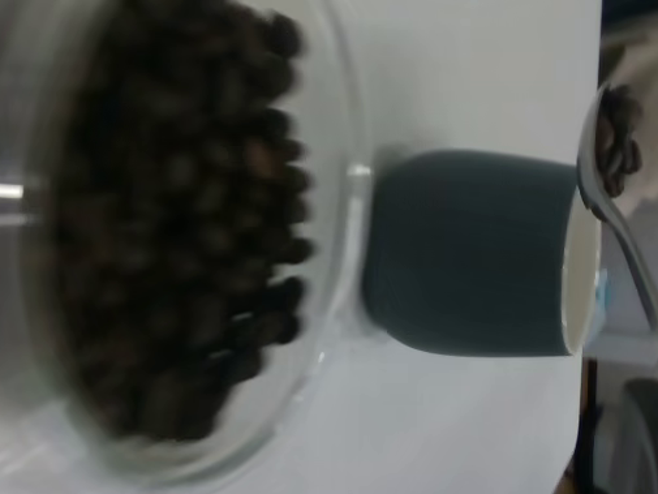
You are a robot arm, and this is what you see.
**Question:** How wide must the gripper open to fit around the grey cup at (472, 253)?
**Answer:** 3.3 in

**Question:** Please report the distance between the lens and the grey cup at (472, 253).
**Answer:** 12.7 in

